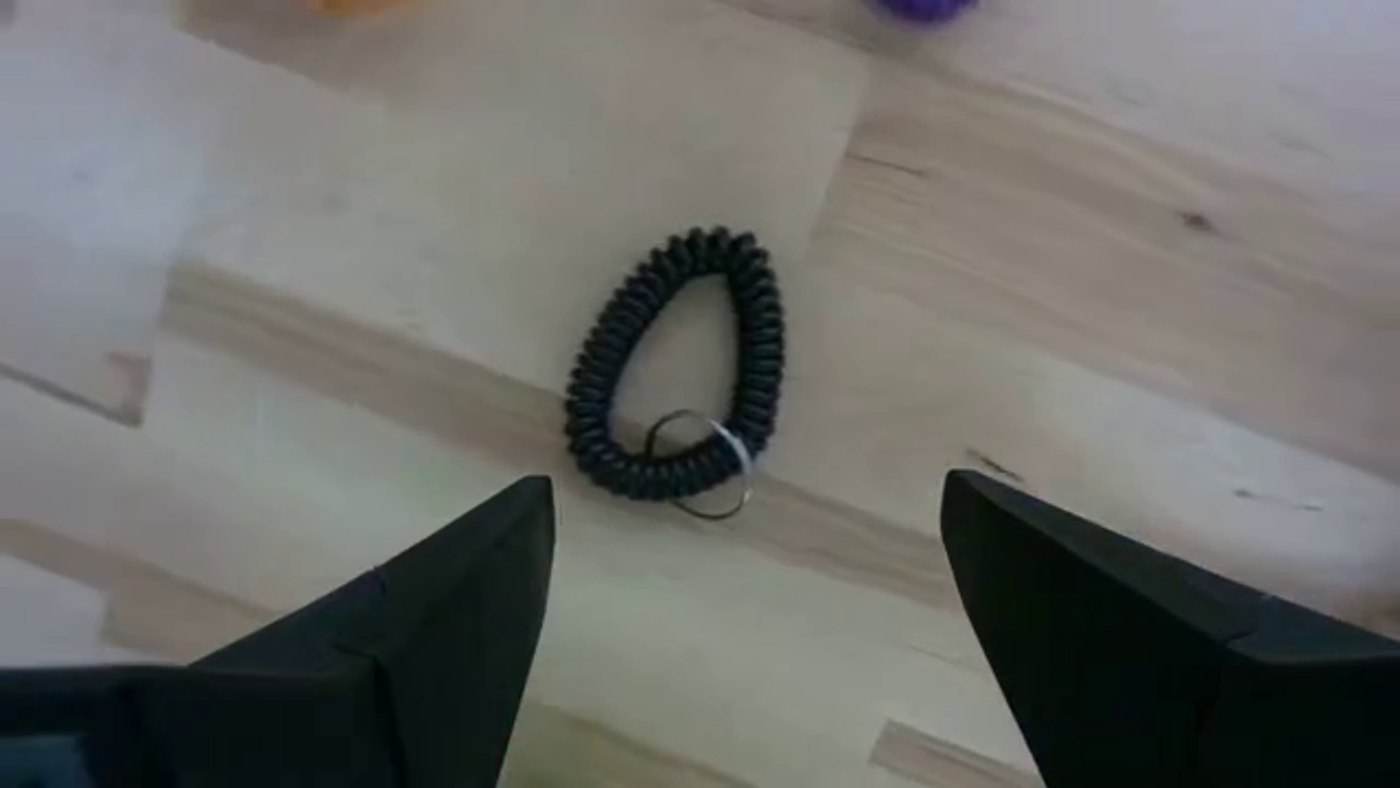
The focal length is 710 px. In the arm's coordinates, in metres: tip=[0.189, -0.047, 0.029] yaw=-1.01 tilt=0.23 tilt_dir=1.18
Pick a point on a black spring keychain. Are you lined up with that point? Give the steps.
Black spring keychain: pixel (644, 478)
Going straight down, the gripper lands at: (772, 445)
Gap right in the image ≈ -0.025 m
Gap up in the image ≈ -0.007 m
Image right, in the arm's axes = (cos(yaw), sin(yaw)) = (cos(-1.01), sin(-1.01)) = (0.532, -0.847)
Image up, in the arm's axes = (-sin(yaw), cos(yaw)) = (0.847, 0.532)
Move = gap right × image right + gap up × image up = -0.025 × (0.532, -0.847) + (-0.007) × (0.847, 0.532) = (-0.019, 0.017) m
Target = tip + move = (0.189, -0.047) + (-0.019, 0.017) = (0.170, -0.030) m
Length of the move = √((-0.019)² + 0.017²) = 0.025 m
Lined up (within 0.02 m)? 0.025 ≥ 0.02, so no
